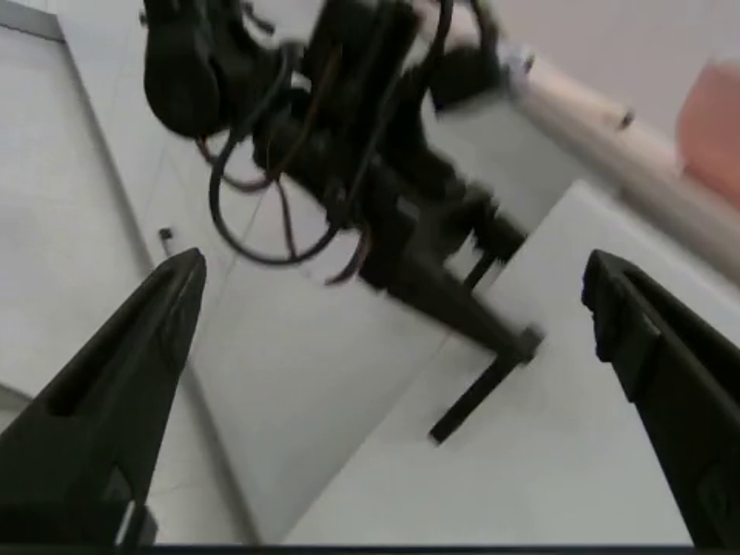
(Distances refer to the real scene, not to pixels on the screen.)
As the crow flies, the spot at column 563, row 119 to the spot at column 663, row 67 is 27 inches.
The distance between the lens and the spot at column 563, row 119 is 14 inches.
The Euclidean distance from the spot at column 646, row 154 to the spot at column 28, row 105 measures 66 inches.
